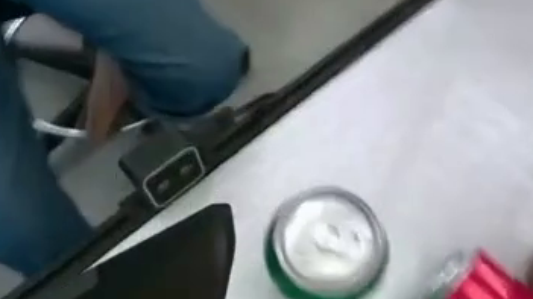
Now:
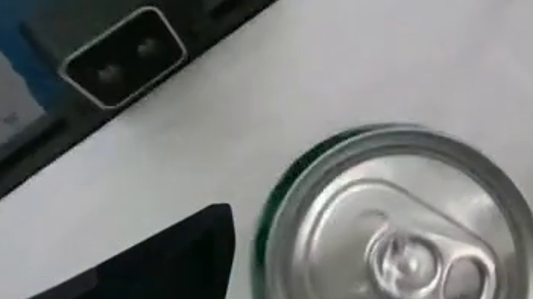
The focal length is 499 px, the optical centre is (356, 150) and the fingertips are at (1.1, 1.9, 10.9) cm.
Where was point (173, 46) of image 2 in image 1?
[198, 168]
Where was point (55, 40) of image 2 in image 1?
[139, 168]
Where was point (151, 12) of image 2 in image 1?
[191, 150]
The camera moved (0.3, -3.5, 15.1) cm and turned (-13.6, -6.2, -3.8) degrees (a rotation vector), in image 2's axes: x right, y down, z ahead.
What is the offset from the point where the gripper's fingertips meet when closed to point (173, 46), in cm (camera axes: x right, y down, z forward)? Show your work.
Same point in image 1: (198, 168)
Lens distortion: small
With the camera's turn undone = (198, 168) rotated by (13.6, 6.2, 3.8) degrees = (256, 41)
Shift in x = 256 - 173 = 83 px
Pixels from centre = 256 - 356 = -100 px
Depth = (focal length × move right - pixels from centre × move ahead) / shift = (499 × 0.3 - (-100) × 15.1) / 83 = (149.7 - (-1510)) / 83 = 1659.7 / 83 = 20.0 cm
Right of the camera = (x - centre x) × depth / focal length = (173 - 356) × 20.0 / 499 = -7.3 cm
Down from the camera = (y - centre y) × depth / focal length = (46 - 150) × 20.0 / 499 = -4.2 cm
Offset = (right, down, depth) - fingertips = (-7.3, -4.2, 20.0) - (1.1, 1.9, 10.9) = (-8.4, -6.1, 9.1) cm
Would the fingertips close on that exact spot? no
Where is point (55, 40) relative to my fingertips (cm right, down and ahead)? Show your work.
Same point in image 1: (139, 168)
Lens distortion: small
With the camera's turn undone = (139, 168) rotated by (13.6, 6.2, 3.8) degrees = (200, 37)
Shift in x = 200 - 55 = 145 px
Pixels from centre = 200 - 356 = -156 px
Depth = (focal length × move right - pixels from centre × move ahead) / shift = (499 × 0.3 - (-156) × 15.1) / 145 = (149.7 - (-2355.6)) / 145 = 2505.3 / 145 = 17.3 cm
Right of the camera ≈ -10.6 cm
Down from the camera ≈ -3.9 cm
Offset = (right, down, depth) - fingertips = (-10.6, -3.9, 17.3) - (1.1, 1.9, 10.9) = (-11.7, -5.8, 6.4) cm
Would the fingertips close on that exact spot? no
